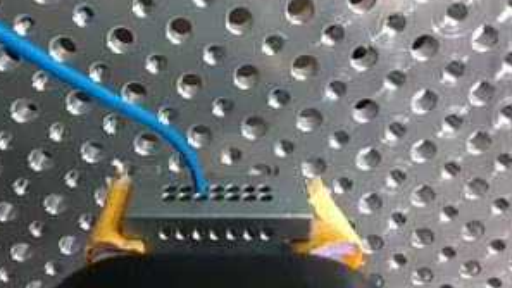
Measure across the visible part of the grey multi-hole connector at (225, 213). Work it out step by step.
True size ~ 4.0 cm
Edges: (124, 213), (311, 213)
Size in the image = 311 - 124 = 187 px
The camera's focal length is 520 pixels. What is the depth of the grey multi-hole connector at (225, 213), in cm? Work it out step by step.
Depth = focal length * true size / size in the image = 520 * 4.0 / 187 = 11.1 cm
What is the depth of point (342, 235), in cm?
11.3
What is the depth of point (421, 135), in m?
0.190
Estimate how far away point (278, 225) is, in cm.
11.1
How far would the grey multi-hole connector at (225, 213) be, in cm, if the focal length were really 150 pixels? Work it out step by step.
Depth = focal length * true size / size in the image = 150 * 4.0 / 187 = 3.2 cm
